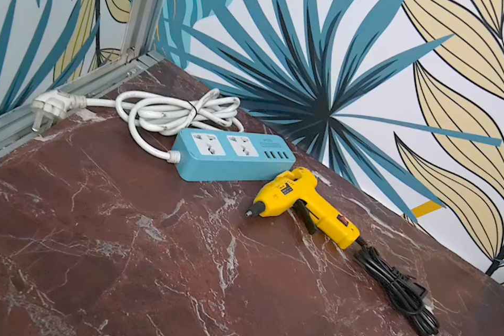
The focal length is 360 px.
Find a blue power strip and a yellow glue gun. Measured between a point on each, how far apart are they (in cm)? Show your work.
Blue power strip: pixel (217, 154), depth ≈ 39.6 cm
Yellow glue gun: pixel (291, 192), depth ≈ 41.4 cm
Gap across the image ≈ 9.5 cm
Depth gap = 41.4 - 39.6 = 1.8 cm
Distance = sqrt(gap across the image^2 + depth gap^2) = sqrt(9.5^2 + 1.8^2) = 9.7 cm
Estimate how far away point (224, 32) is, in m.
0.54
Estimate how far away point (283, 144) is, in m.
0.47
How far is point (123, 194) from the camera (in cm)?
34.6
